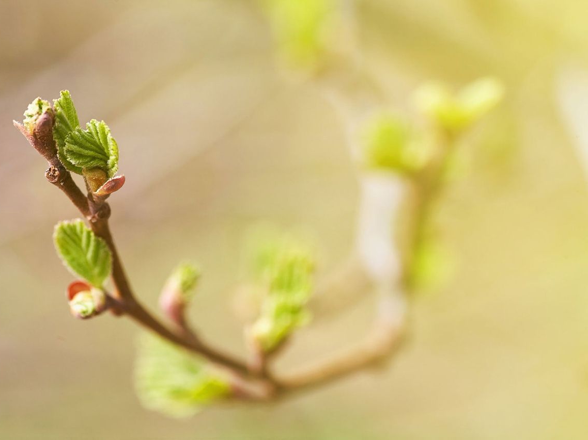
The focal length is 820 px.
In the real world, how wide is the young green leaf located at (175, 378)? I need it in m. 0.015 meters
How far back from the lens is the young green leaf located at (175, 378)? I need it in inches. 7.4 inches
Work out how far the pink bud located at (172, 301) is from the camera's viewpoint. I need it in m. 0.157 meters
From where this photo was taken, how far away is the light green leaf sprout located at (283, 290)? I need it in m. 0.173 meters
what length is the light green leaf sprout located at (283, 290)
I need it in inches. 0.9 inches
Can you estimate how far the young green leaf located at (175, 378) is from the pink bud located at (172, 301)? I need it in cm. 3.6 centimeters
